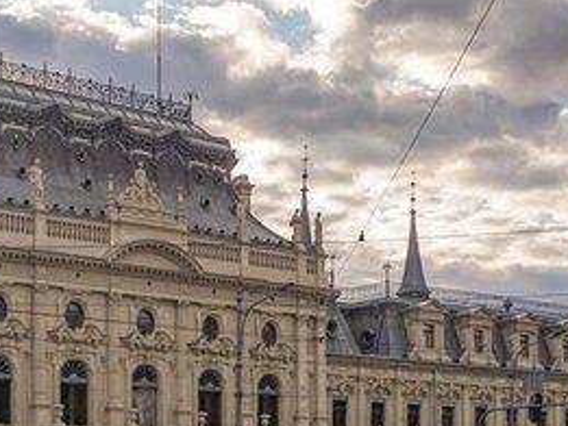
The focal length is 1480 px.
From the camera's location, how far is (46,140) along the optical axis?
6930cm

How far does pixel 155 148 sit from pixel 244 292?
853cm

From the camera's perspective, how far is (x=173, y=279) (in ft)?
224

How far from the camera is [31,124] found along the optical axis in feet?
225

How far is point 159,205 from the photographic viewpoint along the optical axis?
68157 mm

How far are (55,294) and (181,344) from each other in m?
7.39

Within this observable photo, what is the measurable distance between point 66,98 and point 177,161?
252 inches

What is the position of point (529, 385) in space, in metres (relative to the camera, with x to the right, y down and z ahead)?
(10.72, 7.60, 66.55)

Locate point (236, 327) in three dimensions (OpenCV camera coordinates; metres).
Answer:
(-2.30, 5.48, 71.08)

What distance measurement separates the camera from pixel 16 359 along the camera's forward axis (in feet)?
205

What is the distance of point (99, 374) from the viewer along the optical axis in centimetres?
6523

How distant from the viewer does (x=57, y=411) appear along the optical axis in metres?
62.7

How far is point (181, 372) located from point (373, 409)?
15.3 metres

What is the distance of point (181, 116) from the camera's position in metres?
77.5

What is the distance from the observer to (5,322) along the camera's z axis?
62171 mm

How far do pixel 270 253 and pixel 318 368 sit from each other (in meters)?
6.59

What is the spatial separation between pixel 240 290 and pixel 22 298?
12.3m

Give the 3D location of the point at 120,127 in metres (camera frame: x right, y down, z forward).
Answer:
(-7.97, -4.21, 72.04)
